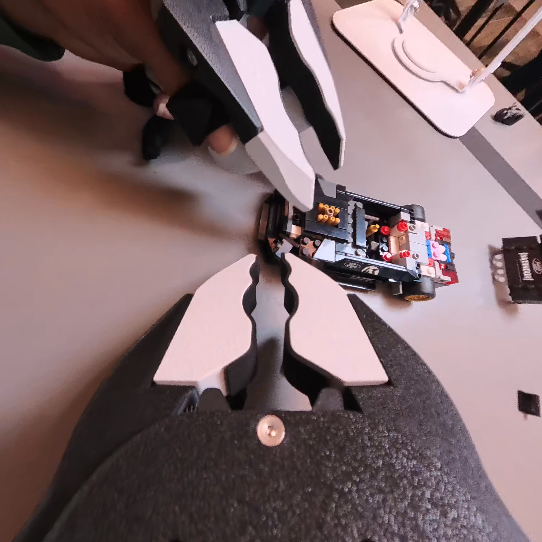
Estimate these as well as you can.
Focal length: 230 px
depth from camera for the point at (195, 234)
~162 mm
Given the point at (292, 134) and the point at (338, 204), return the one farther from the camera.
the point at (338, 204)
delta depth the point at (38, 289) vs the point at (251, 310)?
~25 mm
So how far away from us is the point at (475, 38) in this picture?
~2063 mm
